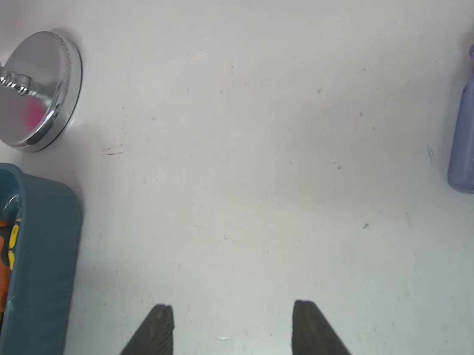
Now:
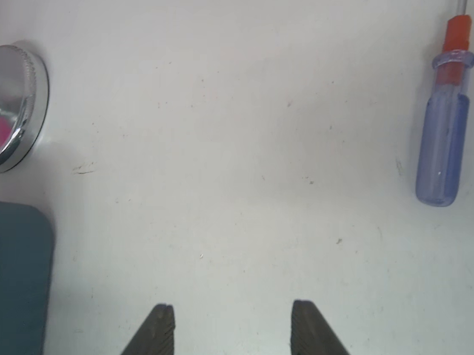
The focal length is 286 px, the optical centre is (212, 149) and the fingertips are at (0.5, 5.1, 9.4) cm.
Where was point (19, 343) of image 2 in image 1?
[47, 311]
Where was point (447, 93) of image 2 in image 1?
out of view
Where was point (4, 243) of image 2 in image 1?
[36, 216]
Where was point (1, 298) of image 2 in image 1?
[32, 267]
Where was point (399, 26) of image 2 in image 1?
[436, 14]
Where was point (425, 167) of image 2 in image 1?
[459, 153]
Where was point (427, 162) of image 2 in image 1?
[461, 148]
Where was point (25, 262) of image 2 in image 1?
[56, 234]
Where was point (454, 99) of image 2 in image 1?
out of view
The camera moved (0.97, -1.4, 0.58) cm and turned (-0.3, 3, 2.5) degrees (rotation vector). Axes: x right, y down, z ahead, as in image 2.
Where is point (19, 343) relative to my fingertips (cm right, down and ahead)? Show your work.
Same point in image 1: (47, 311)
Lens distortion: small
Without the rotation = (47, 311) rotated by (0.3, -3, -2.5) degrees = (34, 322)
Parallax in y = 322 − 343 = -21 px
Pixels from centre = 322 − 149 = 173 px
Depth = (focal length × move down − pixels from centre × move ahead) / parallax = (286 × (-1.4) − 173 × 0.58) / (-21) = (-400.4 − 100.34) / (-21) = -500.74 / (-21) = 23.8 cm
Right of the camera ≈ -16.2 cm
Down from the camera ≈ 15.2 cm
Offset = (right, down, depth) − fingertips = (-16.2, 15.2, 23.8) − (0.5, 5.1, 9.4) = (-16.7, 10.1, 14.4) cm
Between the fingers? no
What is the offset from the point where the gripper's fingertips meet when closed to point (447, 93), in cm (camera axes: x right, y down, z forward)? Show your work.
Same point in image 1: out of view, so can't triangulate
Estimated depth ≈ 16.1 cm
Right of the camera ≈ 13.2 cm
Down from the camera ≈ -3.0 cm
Offset = (right, down, depth) − fingertips = (13.2, -3.0, 16.1) − (0.5, 5.1, 9.4) = (12.7, -8.1, 6.7) cm
Between the fingers? no
